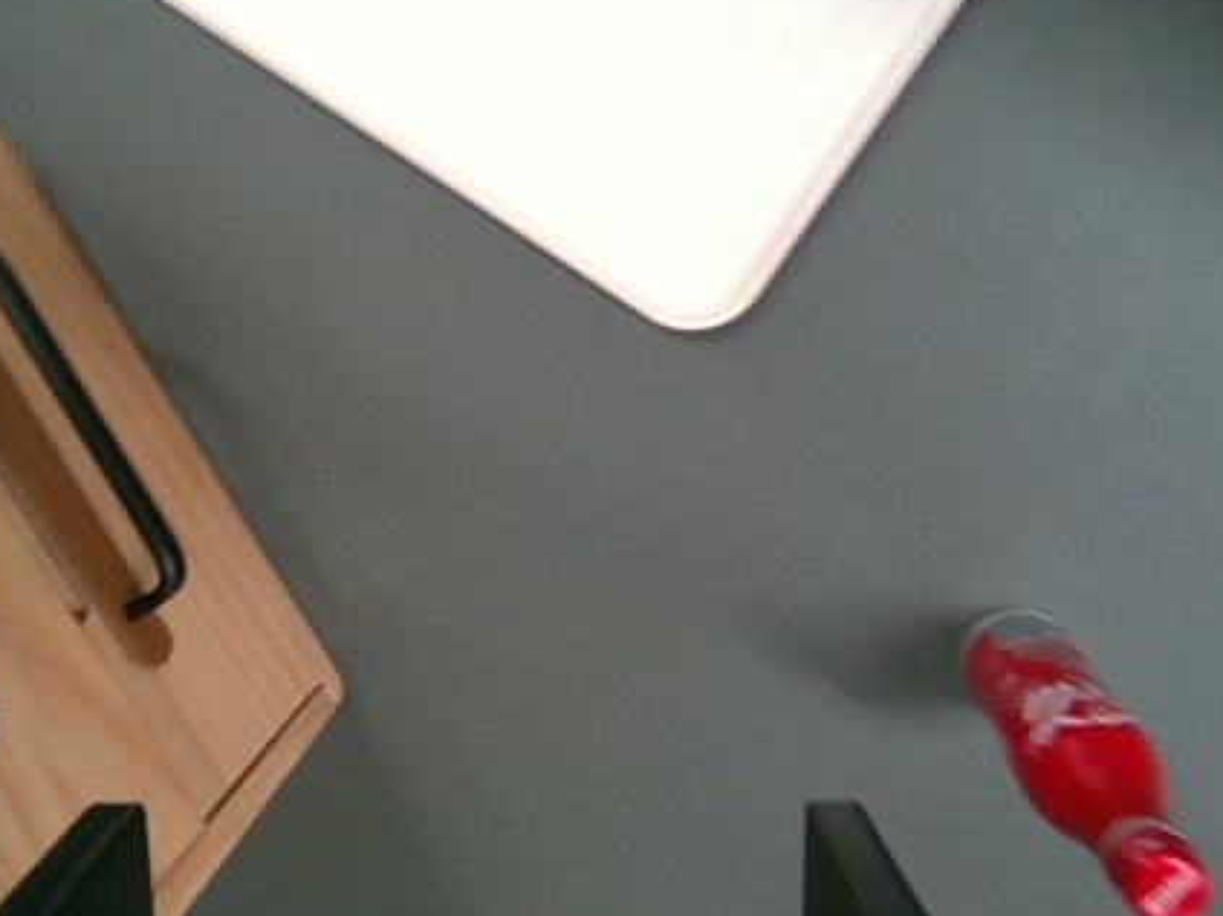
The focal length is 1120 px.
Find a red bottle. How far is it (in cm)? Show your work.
Position in the image: (1088, 767)
Edge pixels: (1038, 810), (1140, 729)
Size in pixels = √((1140 − 1038)² + (810 − 729)²) = 130 px
True size ≈ 5.0 cm
Distance = focal length × true size / size in pixels = 1120 × 5.0 / 130 = 43.1 cm
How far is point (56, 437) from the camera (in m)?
0.46
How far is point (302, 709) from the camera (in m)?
0.55
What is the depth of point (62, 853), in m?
0.13
